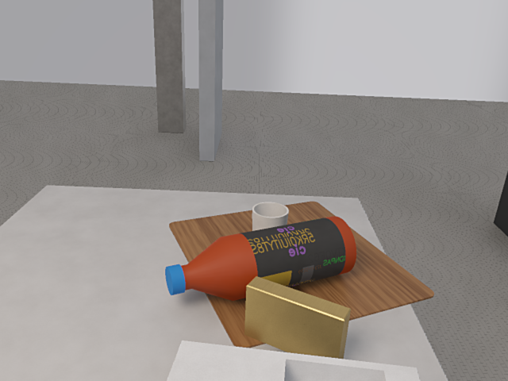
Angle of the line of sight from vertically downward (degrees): 67
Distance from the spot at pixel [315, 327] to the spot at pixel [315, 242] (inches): 5
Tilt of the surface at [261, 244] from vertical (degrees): 65
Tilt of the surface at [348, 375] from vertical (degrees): 0
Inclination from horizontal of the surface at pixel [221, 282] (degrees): 86
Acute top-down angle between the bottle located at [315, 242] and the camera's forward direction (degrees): 64
